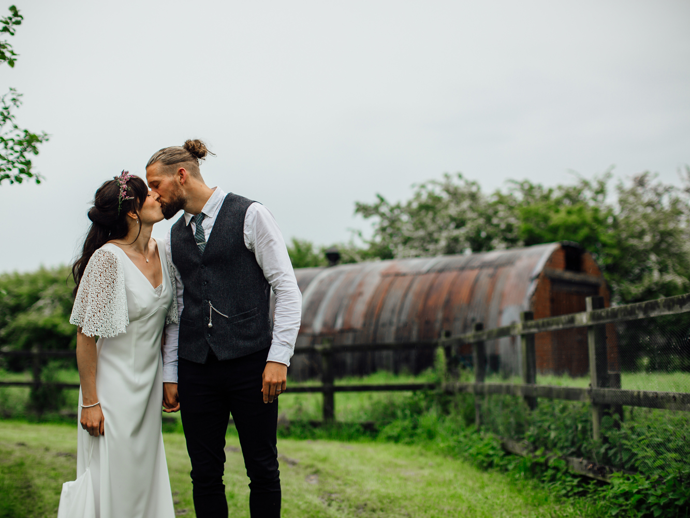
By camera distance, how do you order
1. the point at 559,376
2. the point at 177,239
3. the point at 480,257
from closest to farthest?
the point at 177,239 < the point at 559,376 < the point at 480,257

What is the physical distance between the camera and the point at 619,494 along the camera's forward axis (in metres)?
3.09

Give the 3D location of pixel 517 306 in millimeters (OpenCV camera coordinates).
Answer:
(2837, 778, 9427)

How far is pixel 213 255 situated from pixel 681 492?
241 centimetres

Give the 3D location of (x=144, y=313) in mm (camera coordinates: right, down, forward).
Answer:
(-881, 238, 2499)

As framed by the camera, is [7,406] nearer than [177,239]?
No

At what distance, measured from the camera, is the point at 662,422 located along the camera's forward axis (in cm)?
295

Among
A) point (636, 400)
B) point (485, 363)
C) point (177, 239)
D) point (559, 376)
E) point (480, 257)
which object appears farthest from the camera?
point (480, 257)

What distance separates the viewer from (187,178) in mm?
2585

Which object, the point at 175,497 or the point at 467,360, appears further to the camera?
the point at 467,360

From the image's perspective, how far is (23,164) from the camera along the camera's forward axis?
10.7ft

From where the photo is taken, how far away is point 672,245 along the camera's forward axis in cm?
1691

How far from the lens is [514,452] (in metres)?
4.49

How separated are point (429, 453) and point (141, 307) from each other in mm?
3666

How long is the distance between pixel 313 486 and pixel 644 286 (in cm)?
1434

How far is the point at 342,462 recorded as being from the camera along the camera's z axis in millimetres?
4961

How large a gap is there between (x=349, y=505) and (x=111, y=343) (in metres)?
2.07

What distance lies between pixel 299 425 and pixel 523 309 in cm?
436

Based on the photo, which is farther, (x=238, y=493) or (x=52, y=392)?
(x=52, y=392)

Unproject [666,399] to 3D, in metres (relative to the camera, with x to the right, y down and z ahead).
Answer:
(1.61, 0.71, 2.89)

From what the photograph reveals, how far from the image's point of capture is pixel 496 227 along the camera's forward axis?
65.6 ft

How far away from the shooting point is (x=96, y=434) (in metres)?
2.35

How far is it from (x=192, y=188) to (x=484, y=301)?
7999 millimetres
